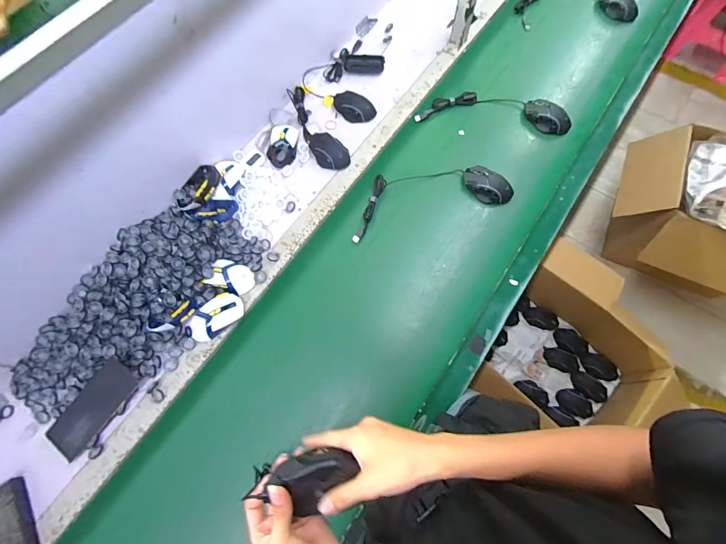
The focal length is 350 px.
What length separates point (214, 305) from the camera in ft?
2.324

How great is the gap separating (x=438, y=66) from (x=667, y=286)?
1152 mm

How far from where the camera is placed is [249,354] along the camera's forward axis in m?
0.718

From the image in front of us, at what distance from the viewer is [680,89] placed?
170.3 centimetres

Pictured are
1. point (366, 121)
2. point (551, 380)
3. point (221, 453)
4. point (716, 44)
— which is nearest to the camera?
point (221, 453)

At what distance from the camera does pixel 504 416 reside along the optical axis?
1.616 ft

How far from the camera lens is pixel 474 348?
0.701 metres

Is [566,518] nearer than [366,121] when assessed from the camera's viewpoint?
Yes

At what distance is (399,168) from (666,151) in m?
1.092

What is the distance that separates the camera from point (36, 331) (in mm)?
685

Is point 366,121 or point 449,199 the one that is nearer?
point 449,199

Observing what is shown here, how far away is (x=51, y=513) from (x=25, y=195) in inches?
21.04

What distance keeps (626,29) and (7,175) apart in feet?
4.719

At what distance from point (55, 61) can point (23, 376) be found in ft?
1.851

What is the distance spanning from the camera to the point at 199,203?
77.6 cm

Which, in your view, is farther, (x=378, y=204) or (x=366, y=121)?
(x=366, y=121)

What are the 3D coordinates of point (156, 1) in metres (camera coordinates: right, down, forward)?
(-0.322, -0.423, 0.550)

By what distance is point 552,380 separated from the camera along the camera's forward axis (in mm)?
1186

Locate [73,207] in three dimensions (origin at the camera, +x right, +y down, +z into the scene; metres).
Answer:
(-0.528, -0.117, 0.642)

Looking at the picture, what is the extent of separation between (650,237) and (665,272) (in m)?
0.142

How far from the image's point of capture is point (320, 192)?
32.98 inches

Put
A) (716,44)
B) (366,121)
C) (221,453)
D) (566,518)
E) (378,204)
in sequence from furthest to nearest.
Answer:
(716,44)
(366,121)
(378,204)
(221,453)
(566,518)

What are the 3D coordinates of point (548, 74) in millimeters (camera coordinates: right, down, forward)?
(505, -537, 959)
